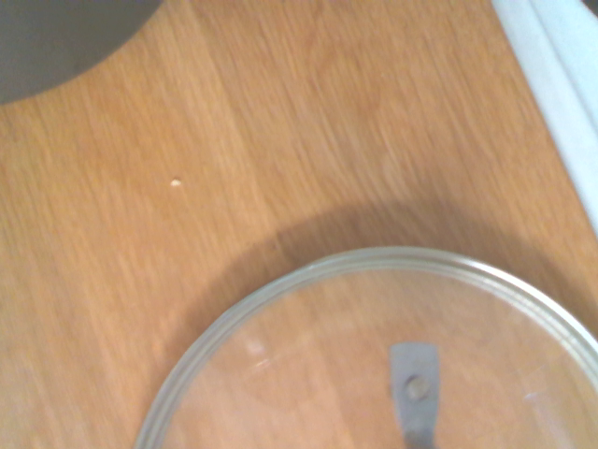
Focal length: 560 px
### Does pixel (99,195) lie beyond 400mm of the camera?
No

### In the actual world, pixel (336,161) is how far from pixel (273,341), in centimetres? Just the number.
6.4

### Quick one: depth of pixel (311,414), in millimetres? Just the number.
180

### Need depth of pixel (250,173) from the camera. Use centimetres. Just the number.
19.0

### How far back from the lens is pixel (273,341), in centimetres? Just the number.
18.3

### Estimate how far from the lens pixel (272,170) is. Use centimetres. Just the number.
19.1

